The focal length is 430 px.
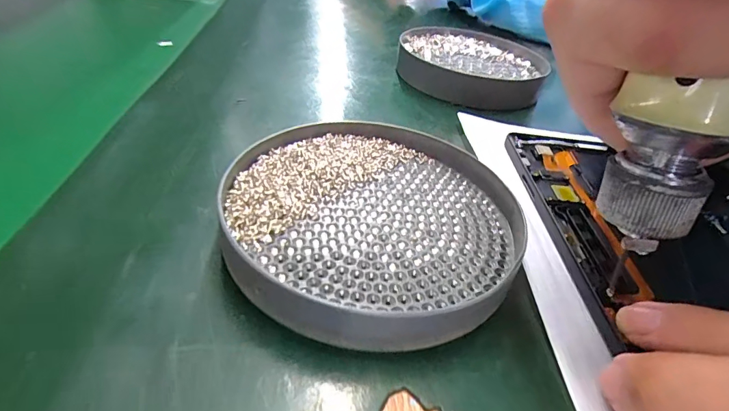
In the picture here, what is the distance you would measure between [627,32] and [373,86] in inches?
8.51

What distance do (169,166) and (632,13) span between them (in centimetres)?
18.4

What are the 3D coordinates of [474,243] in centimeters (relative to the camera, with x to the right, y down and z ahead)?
(4.3, 1.5, 16.4)

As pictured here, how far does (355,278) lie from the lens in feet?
0.470

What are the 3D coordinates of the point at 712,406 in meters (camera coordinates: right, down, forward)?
(0.073, 0.042, 0.087)

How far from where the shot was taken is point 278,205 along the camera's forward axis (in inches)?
6.44

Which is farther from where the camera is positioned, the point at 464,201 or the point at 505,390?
the point at 464,201

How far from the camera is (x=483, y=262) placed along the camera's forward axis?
15.6cm

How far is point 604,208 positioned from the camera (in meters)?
0.129

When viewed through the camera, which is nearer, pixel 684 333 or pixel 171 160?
pixel 684 333

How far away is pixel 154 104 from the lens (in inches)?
9.61

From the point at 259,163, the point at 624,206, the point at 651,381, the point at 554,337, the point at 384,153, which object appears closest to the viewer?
the point at 651,381

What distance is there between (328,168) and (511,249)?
0.083 meters

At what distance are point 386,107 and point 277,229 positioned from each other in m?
0.145

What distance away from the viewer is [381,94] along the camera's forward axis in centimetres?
28.7

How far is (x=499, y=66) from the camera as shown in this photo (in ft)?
1.072

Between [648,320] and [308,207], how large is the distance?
0.404ft

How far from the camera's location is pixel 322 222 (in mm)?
163

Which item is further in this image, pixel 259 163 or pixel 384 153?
pixel 384 153

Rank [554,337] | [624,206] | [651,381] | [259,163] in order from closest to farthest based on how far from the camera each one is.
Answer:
[651,381], [624,206], [554,337], [259,163]

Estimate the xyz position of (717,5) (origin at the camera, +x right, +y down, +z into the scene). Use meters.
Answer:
(0.073, -0.042, 0.084)

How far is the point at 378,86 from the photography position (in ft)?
0.986

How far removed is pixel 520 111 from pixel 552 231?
0.446 ft
